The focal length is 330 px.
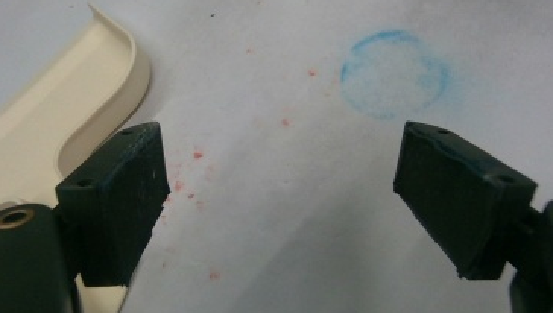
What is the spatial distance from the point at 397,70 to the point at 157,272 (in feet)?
0.46

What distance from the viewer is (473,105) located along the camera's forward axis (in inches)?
5.40

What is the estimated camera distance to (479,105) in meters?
0.14

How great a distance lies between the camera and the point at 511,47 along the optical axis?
14.3 centimetres

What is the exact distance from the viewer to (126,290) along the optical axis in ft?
0.47

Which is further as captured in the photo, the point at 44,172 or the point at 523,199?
the point at 44,172

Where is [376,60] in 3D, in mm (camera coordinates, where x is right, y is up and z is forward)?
(47, 46, 159)

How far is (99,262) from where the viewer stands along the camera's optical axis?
0.240 ft

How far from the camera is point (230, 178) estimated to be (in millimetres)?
153

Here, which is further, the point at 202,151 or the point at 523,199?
the point at 202,151

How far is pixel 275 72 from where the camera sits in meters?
0.17

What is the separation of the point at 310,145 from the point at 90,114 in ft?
0.37

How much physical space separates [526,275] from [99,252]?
0.09 meters

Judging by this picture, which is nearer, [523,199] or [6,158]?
[523,199]

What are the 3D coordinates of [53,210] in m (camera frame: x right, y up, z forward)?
(-0.050, -0.012, 0.071)

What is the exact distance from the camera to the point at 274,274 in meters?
0.13

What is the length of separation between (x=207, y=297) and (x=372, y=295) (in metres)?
0.07

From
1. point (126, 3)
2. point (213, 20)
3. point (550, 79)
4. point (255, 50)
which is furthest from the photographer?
point (126, 3)

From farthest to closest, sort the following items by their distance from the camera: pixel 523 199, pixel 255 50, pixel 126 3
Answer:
pixel 126 3 > pixel 255 50 > pixel 523 199

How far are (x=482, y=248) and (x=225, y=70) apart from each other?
0.486ft

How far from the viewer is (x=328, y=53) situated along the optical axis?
0.17 m

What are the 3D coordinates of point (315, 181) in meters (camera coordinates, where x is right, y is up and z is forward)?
(0.016, -0.011, 0.141)

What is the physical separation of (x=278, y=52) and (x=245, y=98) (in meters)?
0.03
